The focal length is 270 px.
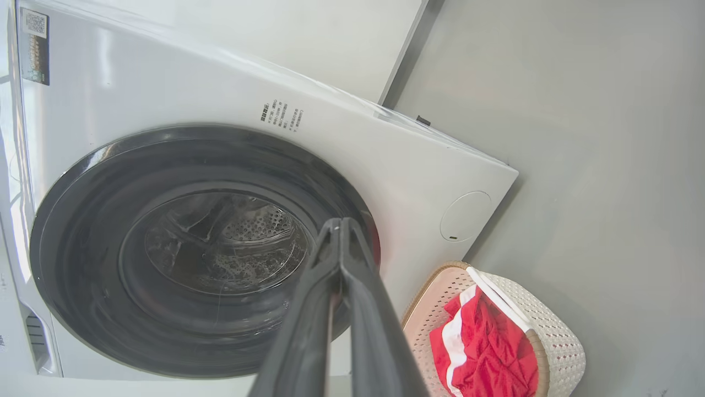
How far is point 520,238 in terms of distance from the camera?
0.47 metres

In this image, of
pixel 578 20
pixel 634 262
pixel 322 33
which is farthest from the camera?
pixel 322 33

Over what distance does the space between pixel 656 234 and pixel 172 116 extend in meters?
0.59

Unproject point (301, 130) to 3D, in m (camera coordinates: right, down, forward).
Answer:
(-0.068, -0.117, 0.355)

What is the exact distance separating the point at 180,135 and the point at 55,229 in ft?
0.65

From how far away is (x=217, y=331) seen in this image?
50.6 centimetres

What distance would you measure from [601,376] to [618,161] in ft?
0.94

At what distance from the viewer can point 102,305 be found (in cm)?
39.1

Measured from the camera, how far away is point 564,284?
39.4cm

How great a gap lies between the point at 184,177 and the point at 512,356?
1.700 feet

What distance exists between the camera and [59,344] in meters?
0.43

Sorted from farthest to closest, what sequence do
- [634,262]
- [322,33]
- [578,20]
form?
[322,33] → [578,20] → [634,262]

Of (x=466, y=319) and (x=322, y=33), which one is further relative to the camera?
(x=322, y=33)

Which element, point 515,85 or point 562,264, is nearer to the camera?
point 562,264

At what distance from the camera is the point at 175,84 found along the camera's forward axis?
295 mm

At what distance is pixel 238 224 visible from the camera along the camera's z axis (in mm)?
443

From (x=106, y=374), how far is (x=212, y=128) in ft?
1.72

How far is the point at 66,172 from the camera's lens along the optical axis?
301 mm

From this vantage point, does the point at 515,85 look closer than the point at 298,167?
No

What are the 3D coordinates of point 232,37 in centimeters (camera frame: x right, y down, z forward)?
(-33.0, -50.2, 72.6)

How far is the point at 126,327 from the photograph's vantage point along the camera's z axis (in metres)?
0.42

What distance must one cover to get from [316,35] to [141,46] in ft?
2.05

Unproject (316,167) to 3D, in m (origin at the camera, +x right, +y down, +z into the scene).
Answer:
(-0.049, -0.070, 0.363)
